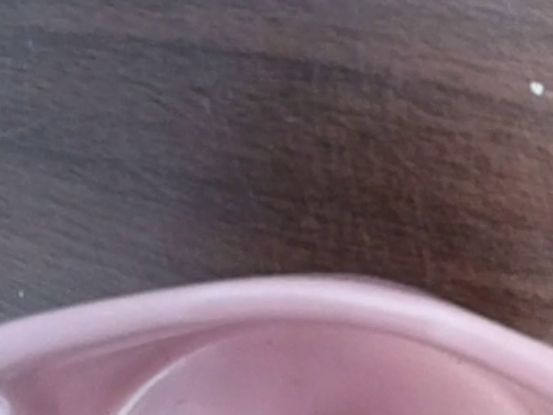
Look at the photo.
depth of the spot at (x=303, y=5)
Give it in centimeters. ~11.1 cm
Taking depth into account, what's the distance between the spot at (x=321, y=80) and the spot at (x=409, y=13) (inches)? ~1.0 in
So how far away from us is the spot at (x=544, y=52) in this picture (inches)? ~3.9 in
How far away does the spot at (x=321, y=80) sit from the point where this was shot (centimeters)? ~11.0 cm
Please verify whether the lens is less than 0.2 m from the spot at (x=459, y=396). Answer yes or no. yes
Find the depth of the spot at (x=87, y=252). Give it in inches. ~4.7 in
